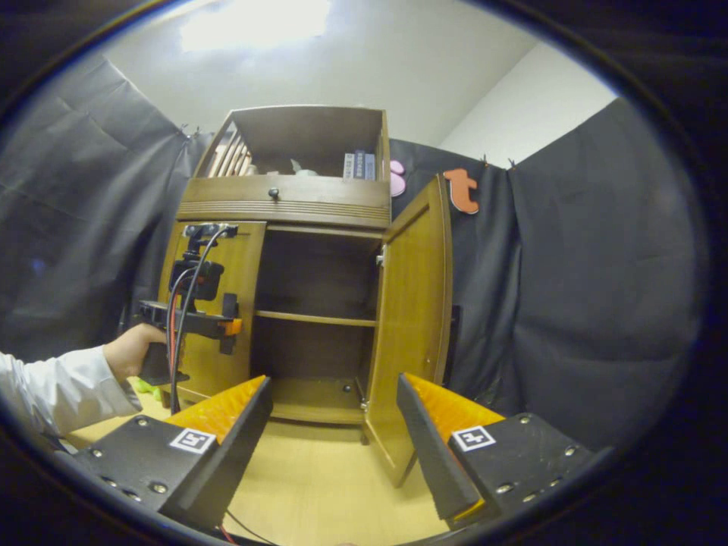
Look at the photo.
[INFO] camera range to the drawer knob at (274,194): 55cm.
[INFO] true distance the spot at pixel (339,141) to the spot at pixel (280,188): 56cm.
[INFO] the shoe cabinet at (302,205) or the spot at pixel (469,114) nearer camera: The shoe cabinet at (302,205).
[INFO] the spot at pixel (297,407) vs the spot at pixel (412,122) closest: The spot at pixel (297,407).
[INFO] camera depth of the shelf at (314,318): 55cm.
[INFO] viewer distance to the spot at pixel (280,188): 58cm.
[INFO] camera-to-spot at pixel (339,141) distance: 94cm.
